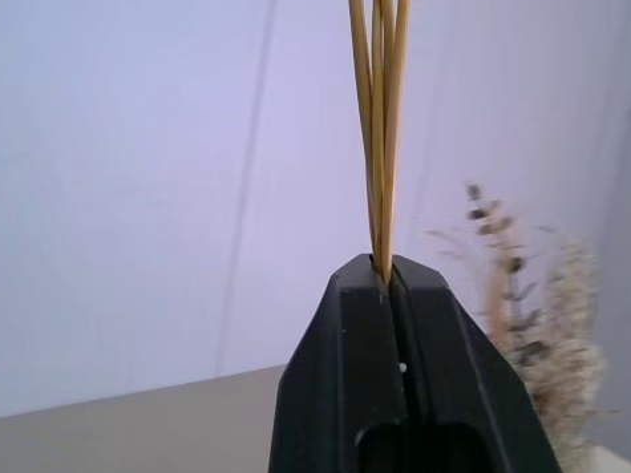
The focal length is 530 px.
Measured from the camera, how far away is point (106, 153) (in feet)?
1.91

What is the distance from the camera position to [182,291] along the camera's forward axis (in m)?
0.69

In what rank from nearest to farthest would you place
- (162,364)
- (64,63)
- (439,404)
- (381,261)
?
1. (439,404)
2. (381,261)
3. (64,63)
4. (162,364)

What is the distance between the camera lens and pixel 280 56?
702mm

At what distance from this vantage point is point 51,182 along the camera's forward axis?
1.808ft

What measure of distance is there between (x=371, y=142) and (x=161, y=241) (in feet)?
1.96

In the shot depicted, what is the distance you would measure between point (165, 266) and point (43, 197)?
170mm

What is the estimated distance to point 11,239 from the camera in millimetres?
537

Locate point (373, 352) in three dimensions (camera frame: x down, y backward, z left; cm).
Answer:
(1.5, -6.8, -0.8)

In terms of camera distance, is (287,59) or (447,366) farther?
(287,59)

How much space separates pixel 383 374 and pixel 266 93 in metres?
0.67

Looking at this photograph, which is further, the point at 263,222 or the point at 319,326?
the point at 263,222

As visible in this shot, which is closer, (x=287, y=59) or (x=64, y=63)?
(x=64, y=63)

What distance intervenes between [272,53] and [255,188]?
0.592ft

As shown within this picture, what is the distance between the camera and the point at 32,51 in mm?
512

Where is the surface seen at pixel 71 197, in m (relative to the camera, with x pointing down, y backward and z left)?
(-0.042, -0.567, 0.264)

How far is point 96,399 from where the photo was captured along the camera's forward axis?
64.2 centimetres

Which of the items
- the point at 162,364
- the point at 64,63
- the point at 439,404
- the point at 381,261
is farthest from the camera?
the point at 162,364

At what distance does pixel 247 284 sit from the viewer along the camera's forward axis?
76.2 cm

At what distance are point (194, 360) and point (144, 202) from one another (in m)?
0.24

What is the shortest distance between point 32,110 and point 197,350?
37.0 centimetres

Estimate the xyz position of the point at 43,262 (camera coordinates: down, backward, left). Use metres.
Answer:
(0.028, -0.563, 0.292)

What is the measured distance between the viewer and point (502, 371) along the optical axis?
69 mm
